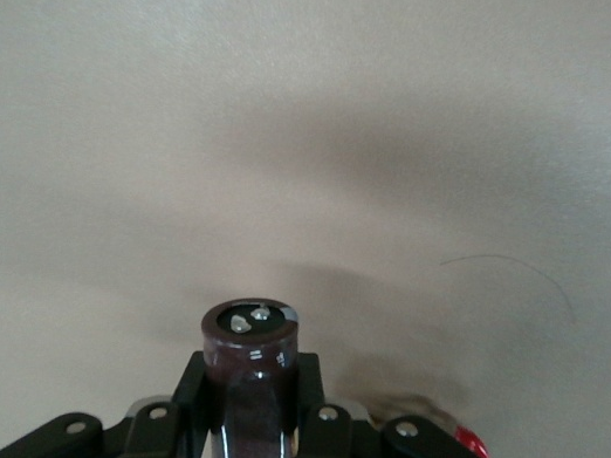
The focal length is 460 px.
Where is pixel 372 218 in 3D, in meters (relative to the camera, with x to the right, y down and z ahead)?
(0.030, -0.005, 0.203)

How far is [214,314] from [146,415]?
1.41 inches

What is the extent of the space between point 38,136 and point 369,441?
19.2 centimetres

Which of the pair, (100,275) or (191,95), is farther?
(100,275)

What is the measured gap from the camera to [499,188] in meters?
0.20

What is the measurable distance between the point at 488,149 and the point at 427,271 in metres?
0.06

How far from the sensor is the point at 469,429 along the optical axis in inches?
9.05

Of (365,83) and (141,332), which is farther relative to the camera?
(141,332)

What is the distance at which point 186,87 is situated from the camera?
0.19 m

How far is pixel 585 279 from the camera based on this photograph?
0.20 meters

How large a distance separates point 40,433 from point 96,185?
0.13m

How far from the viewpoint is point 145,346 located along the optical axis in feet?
0.76

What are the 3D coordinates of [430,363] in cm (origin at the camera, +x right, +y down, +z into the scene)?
(6.0, 6.5, 22.1)

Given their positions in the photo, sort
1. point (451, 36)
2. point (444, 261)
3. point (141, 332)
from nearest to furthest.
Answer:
point (451, 36) → point (444, 261) → point (141, 332)

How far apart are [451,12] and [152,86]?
12.7 centimetres

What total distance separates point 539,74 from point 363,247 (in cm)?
9.9

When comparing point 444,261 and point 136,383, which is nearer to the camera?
point 444,261

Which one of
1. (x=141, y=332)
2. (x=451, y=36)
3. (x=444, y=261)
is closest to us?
(x=451, y=36)

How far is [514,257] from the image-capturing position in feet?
0.67

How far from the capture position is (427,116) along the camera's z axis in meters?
0.19

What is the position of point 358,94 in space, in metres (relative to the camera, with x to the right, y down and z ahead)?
(0.022, -0.056, 0.189)

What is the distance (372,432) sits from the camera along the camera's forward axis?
0.394ft

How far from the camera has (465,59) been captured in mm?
183
